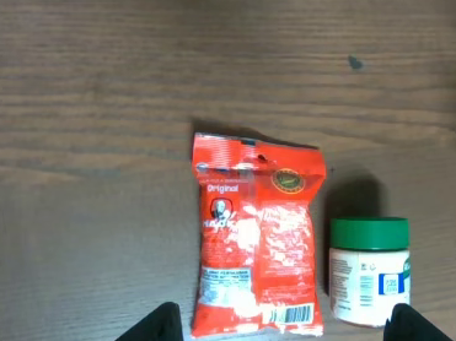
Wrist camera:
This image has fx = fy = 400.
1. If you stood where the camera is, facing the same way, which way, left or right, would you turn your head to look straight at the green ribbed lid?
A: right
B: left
A
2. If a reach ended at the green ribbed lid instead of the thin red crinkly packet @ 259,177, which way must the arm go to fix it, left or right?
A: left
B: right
A
